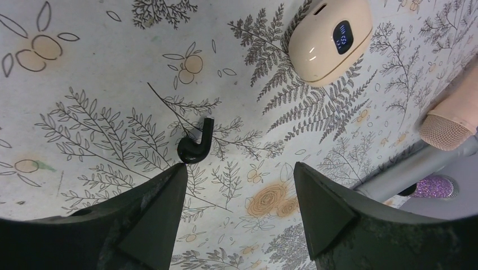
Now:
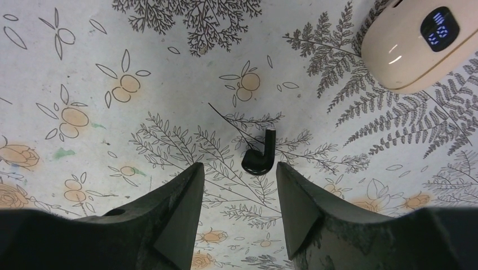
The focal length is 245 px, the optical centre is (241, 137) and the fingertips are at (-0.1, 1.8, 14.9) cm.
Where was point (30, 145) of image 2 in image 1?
out of view
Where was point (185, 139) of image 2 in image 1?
[115, 123]
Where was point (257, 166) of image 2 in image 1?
[192, 154]
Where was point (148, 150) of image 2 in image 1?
[63, 137]
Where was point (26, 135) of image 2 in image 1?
out of view
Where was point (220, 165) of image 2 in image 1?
[152, 153]
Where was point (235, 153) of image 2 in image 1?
[170, 140]
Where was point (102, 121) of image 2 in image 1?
out of view
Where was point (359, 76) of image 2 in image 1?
[283, 70]
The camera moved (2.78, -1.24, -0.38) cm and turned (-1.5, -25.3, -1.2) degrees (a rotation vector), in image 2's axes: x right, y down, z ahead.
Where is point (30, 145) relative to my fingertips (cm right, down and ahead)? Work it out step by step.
Match in image 1: out of view, so can't triangulate
Estimated depth ≈ 13.4 cm
Right of the camera ≈ -11.7 cm
Down from the camera ≈ 0.4 cm
Offset = (right, down, depth) − fingertips = (-11.7, 0.4, 13.4) − (-0.1, 1.8, 14.9) = (-11.6, -1.4, -1.5) cm
Between the fingers? no
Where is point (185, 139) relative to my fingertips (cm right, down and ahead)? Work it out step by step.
Match in image 1: (115, 123)
Lens distortion: small
With the camera's turn undone = (115, 123) rotated by (1.5, 25.3, 1.2) degrees = (233, 117)
Parallax in x = 233 − 185 = 48 px
Pixels from centre = 233 − 241 = -8 px
Depth = (focal length × move right − pixels from centre × move ahead) / parallax = (245 × 2.78 − (-8) × (-0.38)) / 48 = (681.1 − 3.04) / 48 = 678.06 / 48 = 14.1 cm
Right of the camera = (x − centre x) × depth / focal length = (185 − 241) × 14.1 / 245 = -3.2 cm
Down from the camera = (y − centre y) × depth / focal length = (139 − 137) × 14.1 / 245 = 0.1 cm
Offset = (right, down, depth) − fingertips = (-3.2, 0.1, 14.1) − (-0.1, 1.8, 14.9) = (-3.1, -1.7, -0.8) cm
Between the fingers? maybe
